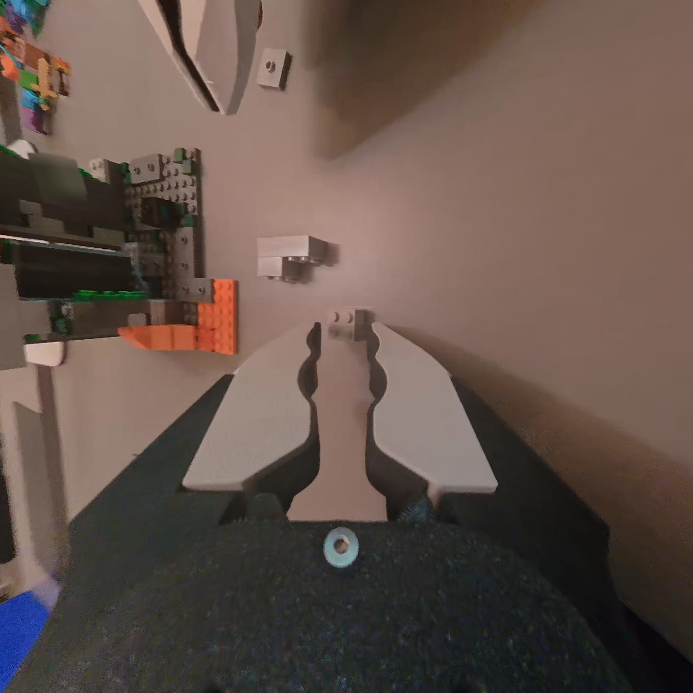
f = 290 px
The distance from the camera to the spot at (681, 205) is 9.3 centimeters.
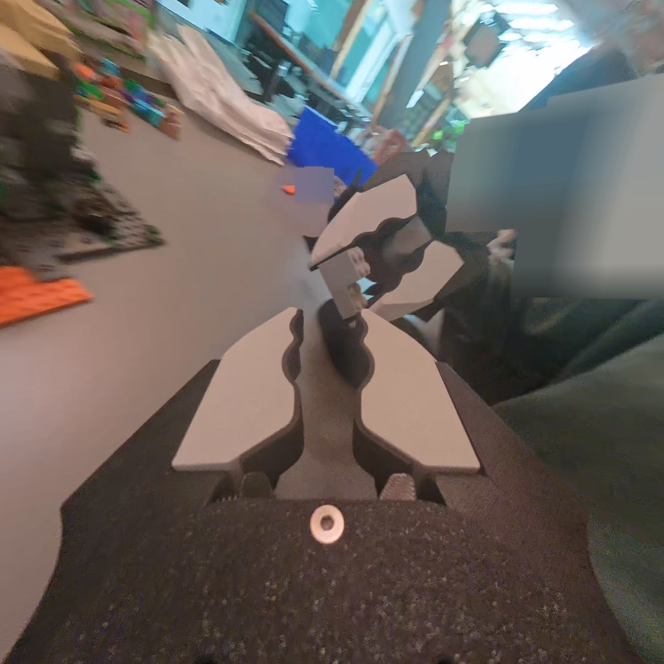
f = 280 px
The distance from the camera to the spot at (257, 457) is 6.4 centimeters.
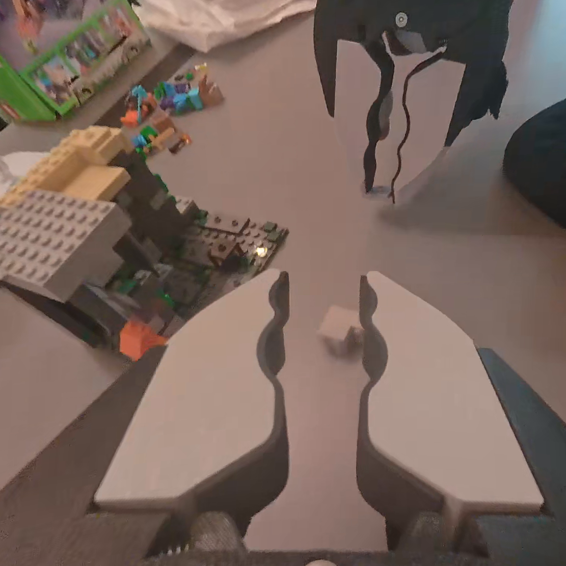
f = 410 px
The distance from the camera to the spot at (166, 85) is 46.8 centimeters.
